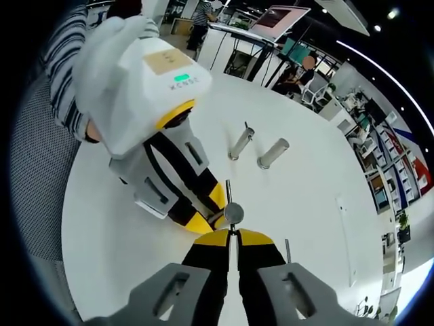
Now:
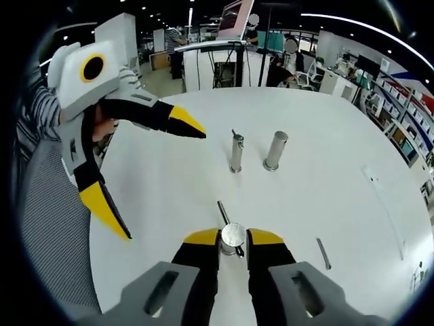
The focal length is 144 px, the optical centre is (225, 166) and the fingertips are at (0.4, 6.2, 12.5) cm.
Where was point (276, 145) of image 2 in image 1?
[276, 149]
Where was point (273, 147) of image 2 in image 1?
[273, 149]
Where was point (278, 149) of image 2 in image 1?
[276, 152]
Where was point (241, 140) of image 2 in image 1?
[252, 134]
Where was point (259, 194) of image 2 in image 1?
[248, 186]
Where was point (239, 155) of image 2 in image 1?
[242, 146]
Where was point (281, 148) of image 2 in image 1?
[279, 153]
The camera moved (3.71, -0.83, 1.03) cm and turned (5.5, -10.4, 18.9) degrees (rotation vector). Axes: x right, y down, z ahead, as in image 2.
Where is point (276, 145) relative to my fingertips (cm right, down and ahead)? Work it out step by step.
In image 1: (276, 149)
Lens distortion: small
Without the rotation = (276, 149) rotated by (-5.5, 10.4, -18.9) degrees = (300, 141)
Parallax in x = 300 - 276 = 24 px
Pixels from centre = 300 - 225 = 75 px
Depth = (focal length * move right - pixels from centre * move ahead) / parallax = (144 * 3.71 - 75 * 1.03) / 24 = (534.24 - 77.25) / 24 = 456.99 / 24 = 19.0 cm
Right of the camera: about 7.0 cm
Down from the camera: about -2.9 cm
From the fingertips = (right, down, depth) - fingertips = (7.0, -2.9, 19.0) - (0.4, 6.2, 12.5) = (6.6, -9.1, 6.5) cm
Is that point where the fingertips would close? no
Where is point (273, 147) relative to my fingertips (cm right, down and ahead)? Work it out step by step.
In image 1: (273, 149)
Lens distortion: small
Without the rotation = (273, 149) rotated by (-5.5, 10.4, -18.9) degrees = (296, 142)
Parallax in x = 296 - 273 = 23 px
Pixels from centre = 296 - 225 = 71 px
Depth = (focal length * move right - pixels from centre * move ahead) / parallax = (144 * 3.71 - 71 * 1.03) / 23 = (534.24 - 73.13) / 23 = 461.11 / 23 = 20.0 cm
Right of the camera: about 6.9 cm
Down from the camera: about -2.8 cm
From the fingertips = (right, down, depth) - fingertips = (6.9, -2.8, 20.0) - (0.4, 6.2, 12.5) = (6.5, -9.0, 7.5) cm
Is that point where the fingertips would close? no
